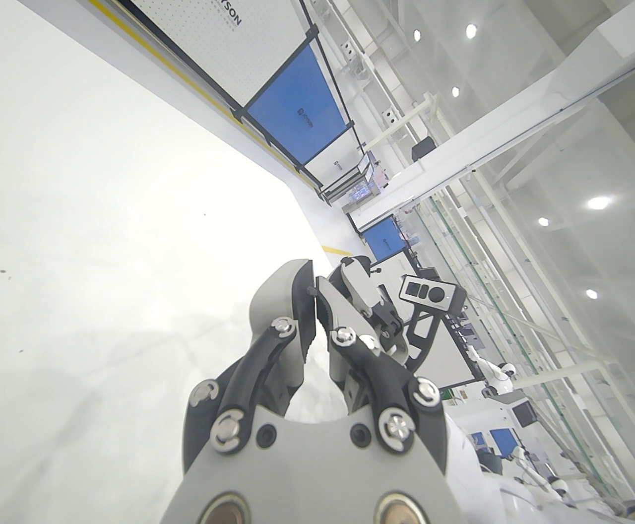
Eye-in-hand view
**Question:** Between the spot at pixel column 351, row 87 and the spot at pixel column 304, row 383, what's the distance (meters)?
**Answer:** around 6.82 m

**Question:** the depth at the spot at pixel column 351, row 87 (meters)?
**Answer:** around 5.24 m

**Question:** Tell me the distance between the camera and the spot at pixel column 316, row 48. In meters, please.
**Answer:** around 2.27 m

